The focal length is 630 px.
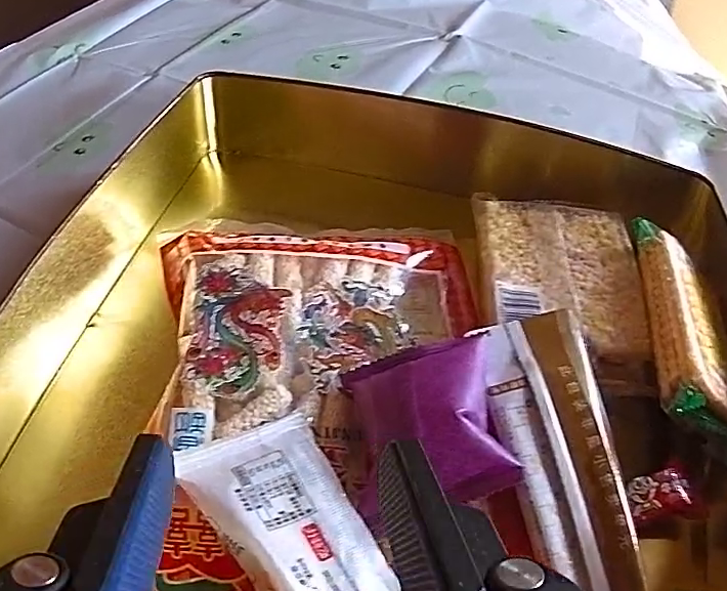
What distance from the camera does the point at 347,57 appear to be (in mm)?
442

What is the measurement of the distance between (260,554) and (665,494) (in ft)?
0.463

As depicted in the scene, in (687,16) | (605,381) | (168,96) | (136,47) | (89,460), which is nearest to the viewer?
(89,460)

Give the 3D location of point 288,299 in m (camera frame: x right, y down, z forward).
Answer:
(-0.030, 0.002, 0.251)

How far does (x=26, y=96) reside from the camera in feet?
1.277

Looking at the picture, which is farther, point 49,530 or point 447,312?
point 447,312

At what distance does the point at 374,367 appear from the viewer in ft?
0.740

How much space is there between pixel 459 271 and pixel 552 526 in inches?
5.25

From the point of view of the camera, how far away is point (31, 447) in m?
0.213

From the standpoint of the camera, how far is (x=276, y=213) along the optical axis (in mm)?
316

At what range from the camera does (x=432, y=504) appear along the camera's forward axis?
0.324ft

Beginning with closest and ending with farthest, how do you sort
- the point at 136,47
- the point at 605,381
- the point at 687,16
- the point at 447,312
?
the point at 605,381 < the point at 447,312 < the point at 136,47 < the point at 687,16

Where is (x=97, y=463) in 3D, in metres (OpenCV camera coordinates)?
(-0.098, 0.064, 0.214)

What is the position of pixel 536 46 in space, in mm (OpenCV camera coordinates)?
(148, -203, 481)

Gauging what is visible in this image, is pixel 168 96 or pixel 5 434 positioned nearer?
pixel 5 434

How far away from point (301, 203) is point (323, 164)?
0.104ft

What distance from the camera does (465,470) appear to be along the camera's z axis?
19.1 centimetres

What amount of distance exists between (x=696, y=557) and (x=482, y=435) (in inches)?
4.31

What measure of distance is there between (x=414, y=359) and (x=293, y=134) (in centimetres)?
16.4

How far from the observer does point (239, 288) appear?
25.1 cm

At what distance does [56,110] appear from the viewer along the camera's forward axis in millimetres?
378

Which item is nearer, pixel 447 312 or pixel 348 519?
pixel 348 519

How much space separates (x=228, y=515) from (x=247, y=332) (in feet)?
0.261
